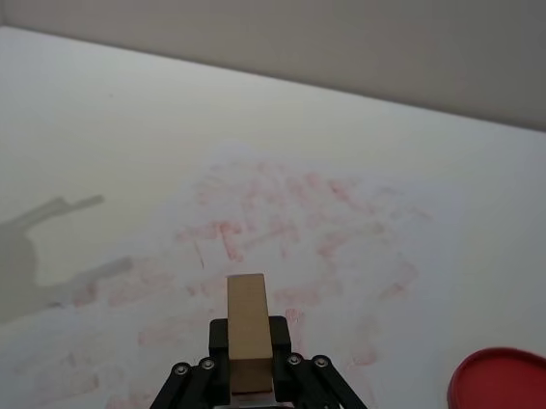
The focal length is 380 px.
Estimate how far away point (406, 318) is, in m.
0.211
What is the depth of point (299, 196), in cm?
29.4
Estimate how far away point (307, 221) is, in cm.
27.3
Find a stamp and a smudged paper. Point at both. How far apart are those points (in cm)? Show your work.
Stamp: pixel (248, 323), depth: about 16.4 cm
Smudged paper: pixel (258, 222), depth: about 27.3 cm
Offset in the image plane: about 4.7 cm
Depth offset = 27.3 - 16.4 = 10.9 cm
Distance = sqrt(offset in the image plane^2 + depth offset^2) = sqrt(4.7^2 + 10.9^2) = 11.9 cm
